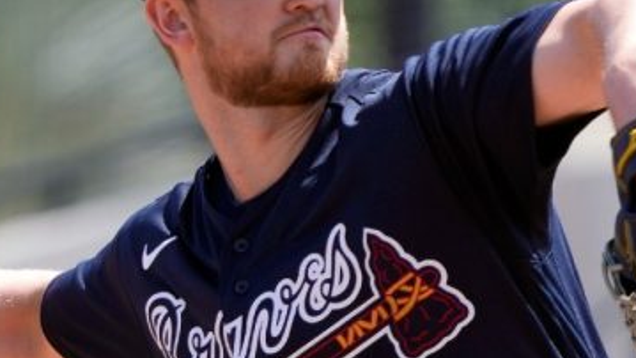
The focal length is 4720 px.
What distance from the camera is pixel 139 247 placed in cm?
864

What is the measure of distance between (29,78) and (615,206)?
2192 cm

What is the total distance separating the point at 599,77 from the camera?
6.79 m

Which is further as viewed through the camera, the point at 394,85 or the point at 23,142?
the point at 23,142

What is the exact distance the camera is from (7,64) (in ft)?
138

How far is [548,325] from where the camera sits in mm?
7472

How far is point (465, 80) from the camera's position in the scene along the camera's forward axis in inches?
285

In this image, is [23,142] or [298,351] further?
[23,142]

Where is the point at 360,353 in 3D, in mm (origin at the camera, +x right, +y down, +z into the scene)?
(67, 276, 7461)

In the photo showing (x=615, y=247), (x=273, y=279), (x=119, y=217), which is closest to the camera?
(x=615, y=247)

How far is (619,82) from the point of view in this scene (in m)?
6.39

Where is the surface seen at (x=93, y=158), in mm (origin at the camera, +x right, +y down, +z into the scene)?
(-1325, -120, 27784)

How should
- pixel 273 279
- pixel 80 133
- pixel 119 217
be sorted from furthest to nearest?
pixel 80 133
pixel 119 217
pixel 273 279

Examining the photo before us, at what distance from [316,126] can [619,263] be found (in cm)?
150

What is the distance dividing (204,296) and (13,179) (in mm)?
20410

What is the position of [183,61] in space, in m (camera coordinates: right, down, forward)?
(-0.24, -0.21, 8.49)

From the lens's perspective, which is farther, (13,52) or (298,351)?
(13,52)

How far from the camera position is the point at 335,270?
296 inches

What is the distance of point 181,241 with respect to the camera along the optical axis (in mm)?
8403

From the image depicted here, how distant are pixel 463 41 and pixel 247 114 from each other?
2.72 feet

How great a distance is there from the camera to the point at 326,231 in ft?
24.9

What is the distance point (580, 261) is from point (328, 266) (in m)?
13.3

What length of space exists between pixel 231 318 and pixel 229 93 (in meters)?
0.50
